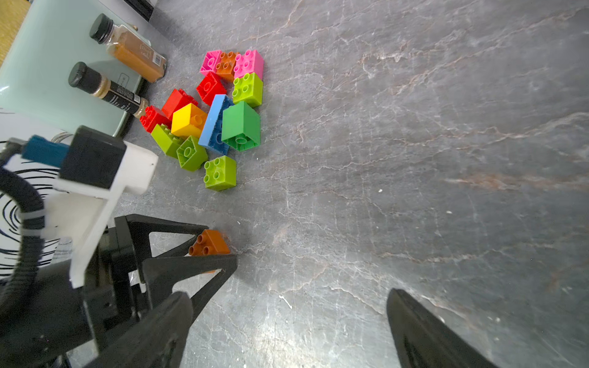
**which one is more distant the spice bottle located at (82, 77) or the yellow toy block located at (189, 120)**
The spice bottle

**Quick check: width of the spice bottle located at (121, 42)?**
0.051m

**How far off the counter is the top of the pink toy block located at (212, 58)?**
0.022m

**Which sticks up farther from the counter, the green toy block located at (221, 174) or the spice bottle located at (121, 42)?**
The spice bottle

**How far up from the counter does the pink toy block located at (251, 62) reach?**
0.023m

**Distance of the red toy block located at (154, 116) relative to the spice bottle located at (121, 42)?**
0.156m

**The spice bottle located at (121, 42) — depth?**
0.349m

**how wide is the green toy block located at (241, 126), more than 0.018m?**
Yes

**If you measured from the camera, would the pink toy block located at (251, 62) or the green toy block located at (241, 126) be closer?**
The green toy block

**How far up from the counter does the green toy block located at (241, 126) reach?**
0.031m

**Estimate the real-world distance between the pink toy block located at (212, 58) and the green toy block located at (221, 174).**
0.181m

